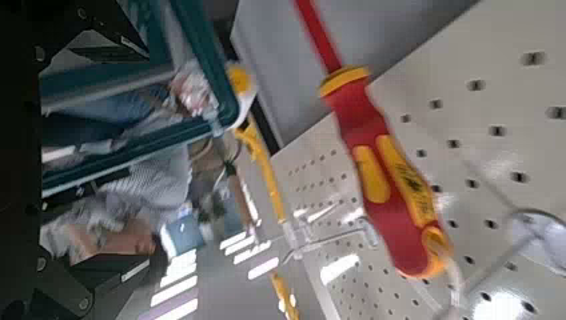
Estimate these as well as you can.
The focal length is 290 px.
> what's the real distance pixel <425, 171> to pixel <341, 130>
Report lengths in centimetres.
12
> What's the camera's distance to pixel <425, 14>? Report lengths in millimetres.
208
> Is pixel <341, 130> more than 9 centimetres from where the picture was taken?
Yes
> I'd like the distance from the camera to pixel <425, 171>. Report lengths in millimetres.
221
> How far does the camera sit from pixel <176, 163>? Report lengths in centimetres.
123
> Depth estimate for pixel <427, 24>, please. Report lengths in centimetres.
21
